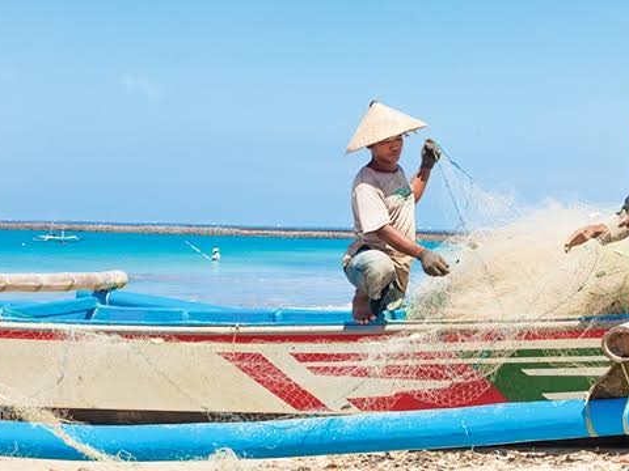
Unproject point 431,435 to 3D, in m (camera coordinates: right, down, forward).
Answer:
(0.51, 0.87, 4.44)

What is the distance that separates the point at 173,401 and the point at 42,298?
1810cm

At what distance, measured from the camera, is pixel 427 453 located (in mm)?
6203

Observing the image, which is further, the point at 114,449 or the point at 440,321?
the point at 440,321

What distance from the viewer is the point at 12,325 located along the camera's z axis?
22.5 ft

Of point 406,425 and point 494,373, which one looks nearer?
point 406,425

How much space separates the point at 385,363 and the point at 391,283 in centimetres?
47

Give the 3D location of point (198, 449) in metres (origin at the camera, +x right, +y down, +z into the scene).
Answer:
(-0.52, 0.96, 4.58)

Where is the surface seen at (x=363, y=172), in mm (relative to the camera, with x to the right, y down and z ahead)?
(284, -368, 5903)

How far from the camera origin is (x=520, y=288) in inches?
229

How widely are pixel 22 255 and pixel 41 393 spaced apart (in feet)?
176

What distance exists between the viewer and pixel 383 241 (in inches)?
231

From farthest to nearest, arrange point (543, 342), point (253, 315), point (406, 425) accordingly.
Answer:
1. point (253, 315)
2. point (543, 342)
3. point (406, 425)

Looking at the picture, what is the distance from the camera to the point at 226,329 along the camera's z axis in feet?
20.6

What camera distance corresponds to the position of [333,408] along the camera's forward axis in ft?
20.2

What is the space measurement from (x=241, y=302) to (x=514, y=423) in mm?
21003

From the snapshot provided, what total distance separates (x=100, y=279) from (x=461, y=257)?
4368 mm

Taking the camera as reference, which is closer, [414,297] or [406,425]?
[406,425]

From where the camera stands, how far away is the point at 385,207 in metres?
5.81

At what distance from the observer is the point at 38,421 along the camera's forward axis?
5.41 metres

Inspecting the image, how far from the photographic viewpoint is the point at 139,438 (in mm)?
4634

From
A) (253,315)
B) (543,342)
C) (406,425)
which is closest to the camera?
(406,425)

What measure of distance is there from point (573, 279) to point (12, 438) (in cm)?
302
